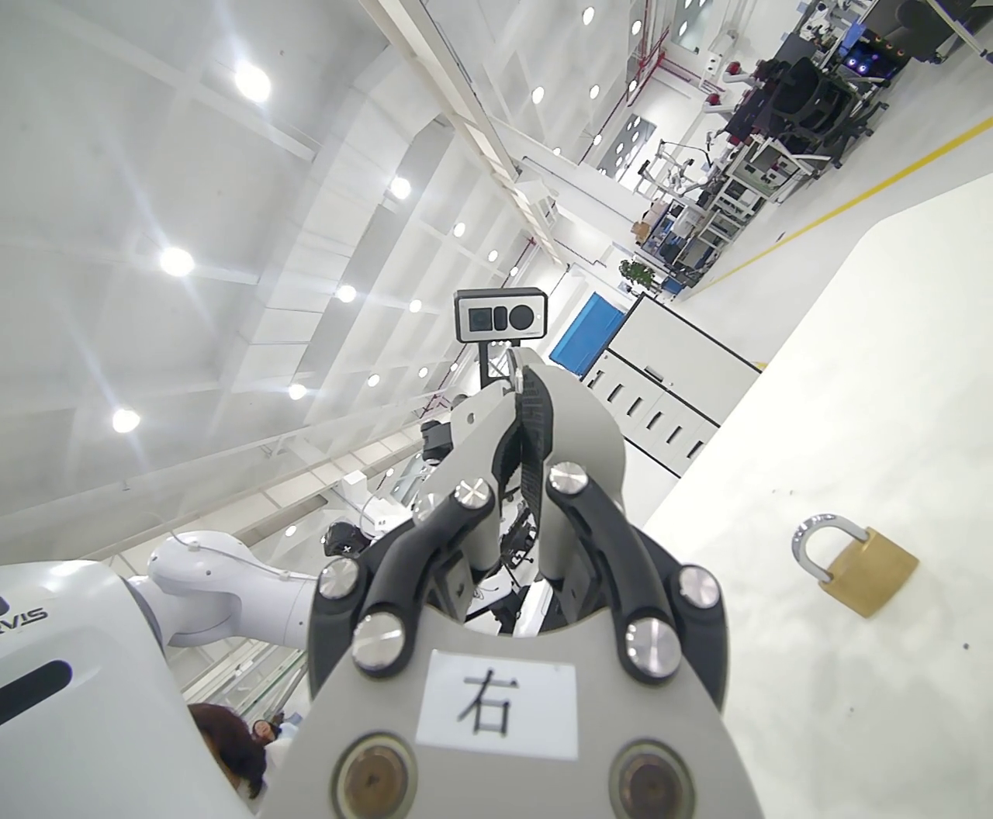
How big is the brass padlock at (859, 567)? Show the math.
Physical size ~ 6.5 cm
Endpoints: (799, 527), (897, 592)
Size in pixels = sqrt((897 - 799)**2 + (592 - 527)**2) = 118 px
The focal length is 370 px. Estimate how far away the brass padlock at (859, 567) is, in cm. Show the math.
Depth = focal length * physical size / size in pixels = 370 * 6.5 / 118 = 20.4 cm
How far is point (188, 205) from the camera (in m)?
2.24
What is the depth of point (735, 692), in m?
0.25
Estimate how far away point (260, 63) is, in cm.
207.6
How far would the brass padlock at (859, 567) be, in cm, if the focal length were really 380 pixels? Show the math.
Depth = focal length * physical size / size in pixels = 380 * 6.5 / 118 = 20.9 cm
